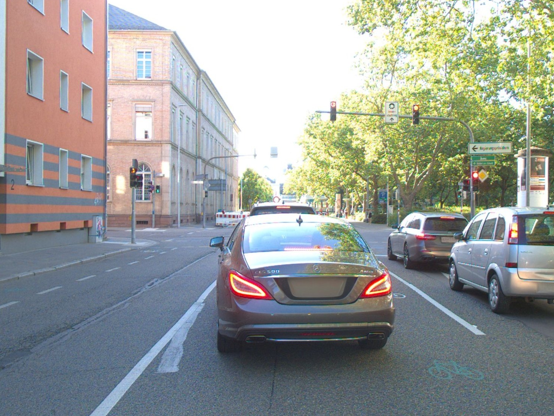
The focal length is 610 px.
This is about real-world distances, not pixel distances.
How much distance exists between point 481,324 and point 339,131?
5886 cm

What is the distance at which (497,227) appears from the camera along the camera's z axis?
30.4ft

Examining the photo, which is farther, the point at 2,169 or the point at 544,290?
the point at 2,169

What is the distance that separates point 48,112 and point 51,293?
1144 centimetres

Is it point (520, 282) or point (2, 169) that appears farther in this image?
point (2, 169)

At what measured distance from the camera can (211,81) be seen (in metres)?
60.7

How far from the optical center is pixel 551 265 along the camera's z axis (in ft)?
28.7

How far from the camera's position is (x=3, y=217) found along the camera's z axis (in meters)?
18.3

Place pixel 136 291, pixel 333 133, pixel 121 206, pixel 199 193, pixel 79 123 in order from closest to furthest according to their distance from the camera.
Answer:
pixel 136 291, pixel 79 123, pixel 121 206, pixel 199 193, pixel 333 133

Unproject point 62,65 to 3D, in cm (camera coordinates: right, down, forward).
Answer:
(-779, -494, 2243)

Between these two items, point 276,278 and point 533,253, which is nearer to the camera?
point 276,278

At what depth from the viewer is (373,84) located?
47887 millimetres

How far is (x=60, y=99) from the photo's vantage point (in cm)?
2225

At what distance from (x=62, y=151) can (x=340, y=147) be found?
46317 millimetres

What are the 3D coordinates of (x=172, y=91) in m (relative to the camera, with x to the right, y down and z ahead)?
(-7.73, -8.26, 45.38)

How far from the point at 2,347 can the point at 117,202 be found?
38469 millimetres

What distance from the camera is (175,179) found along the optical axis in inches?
1853

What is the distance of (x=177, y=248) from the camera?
24.1 meters

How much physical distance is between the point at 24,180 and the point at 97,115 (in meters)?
7.60

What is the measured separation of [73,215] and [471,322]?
61.1 feet

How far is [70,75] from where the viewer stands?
23.2 metres

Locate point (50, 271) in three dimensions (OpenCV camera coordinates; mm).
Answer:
(-5697, 1519, 15563)

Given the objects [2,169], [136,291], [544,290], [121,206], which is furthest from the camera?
[121,206]
